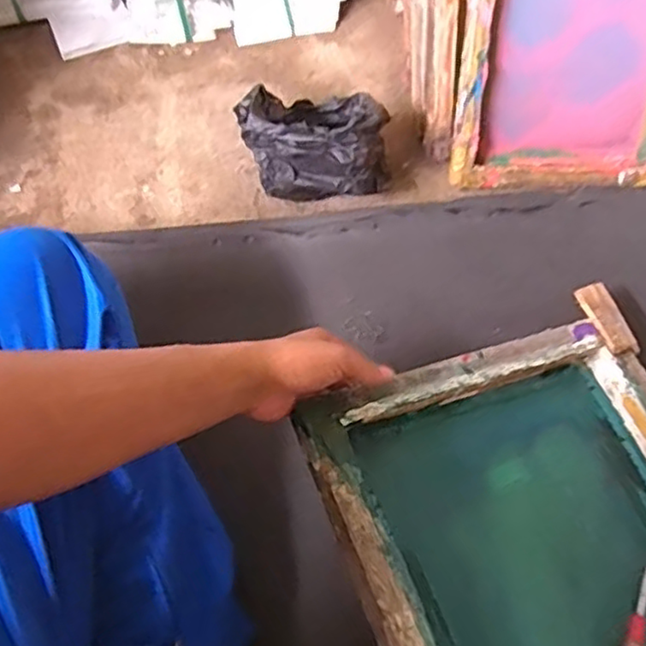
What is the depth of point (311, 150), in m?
0.78
